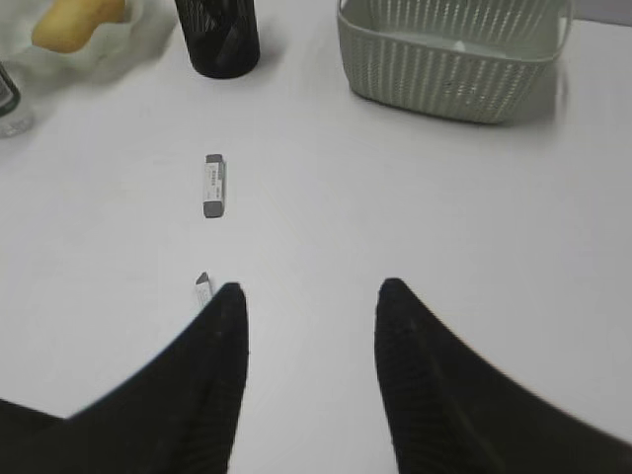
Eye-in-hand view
[request] Could you tell me how far apart point <489, 427> and point <240, 91> really are?
A: 37in
B: 73in
C: 18in
D: 9in
[reply] C: 18in
[request] Which one is farther, camera-wise: point <489, 427> or point <614, 153>?
A: point <489, 427>
B: point <614, 153>
[reply] B: point <614, 153>
[request] Need the farther of point <240, 91> and point <422, 317> from the camera.
A: point <240, 91>
B: point <422, 317>
[reply] A: point <240, 91>
[request] Give me the range from the camera to point <274, 226>.
A: 55in
B: 16in
C: 30in
[reply] B: 16in
[request] Which is farther out, point <586, 139> or point <328, 440>?
A: point <328, 440>
B: point <586, 139>
[reply] B: point <586, 139>
